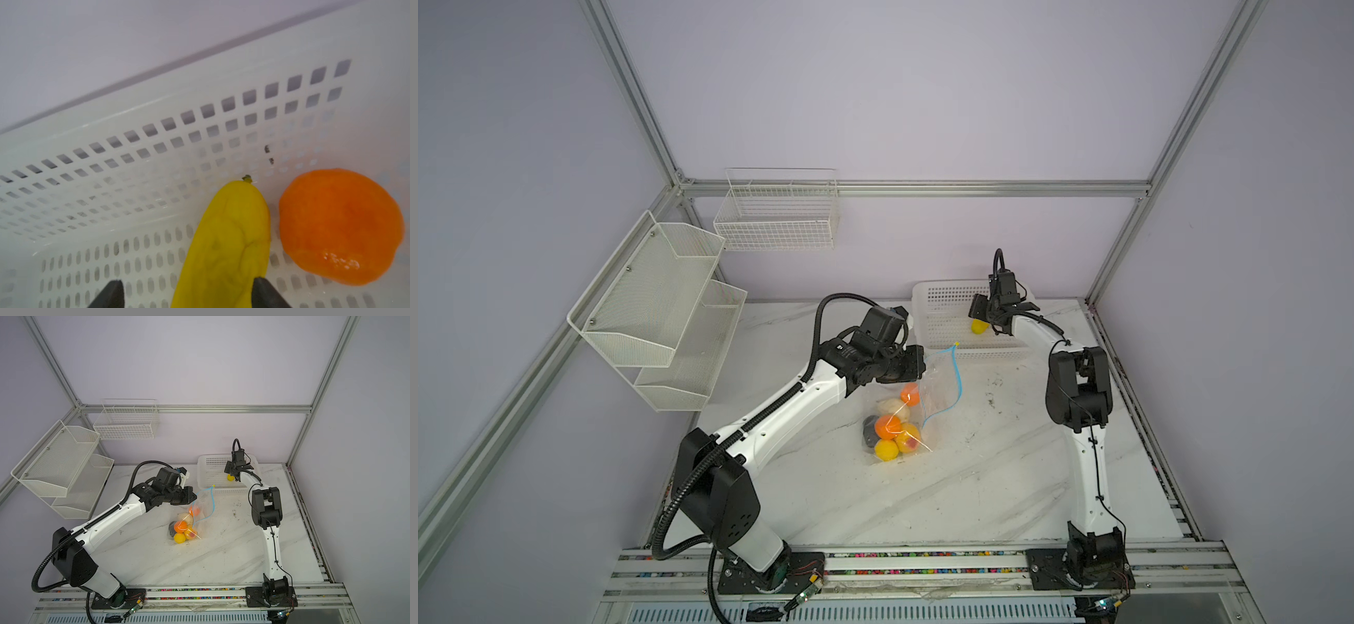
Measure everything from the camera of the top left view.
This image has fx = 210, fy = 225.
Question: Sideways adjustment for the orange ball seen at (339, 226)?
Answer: It's 0.082 metres right.

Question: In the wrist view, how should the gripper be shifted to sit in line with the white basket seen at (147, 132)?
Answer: Move 0.019 metres left and 0.051 metres up to align with the white basket seen at (147, 132).

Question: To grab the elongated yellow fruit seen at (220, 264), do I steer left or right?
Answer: It's right for the elongated yellow fruit seen at (220, 264).

